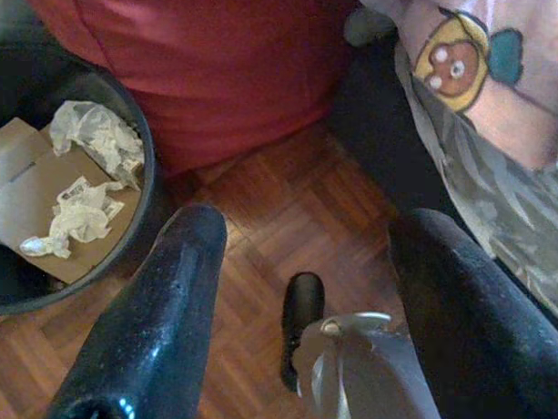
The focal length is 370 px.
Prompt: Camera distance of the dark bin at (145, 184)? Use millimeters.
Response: 422 millimeters

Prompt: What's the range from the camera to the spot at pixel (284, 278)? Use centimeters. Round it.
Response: 67 centimeters

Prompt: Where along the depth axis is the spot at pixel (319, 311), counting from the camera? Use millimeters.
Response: 636 millimeters

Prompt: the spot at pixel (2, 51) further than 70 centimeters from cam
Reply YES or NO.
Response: NO

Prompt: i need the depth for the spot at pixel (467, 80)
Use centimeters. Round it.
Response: 33 centimeters

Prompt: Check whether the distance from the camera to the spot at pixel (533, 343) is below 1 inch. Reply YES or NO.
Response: NO

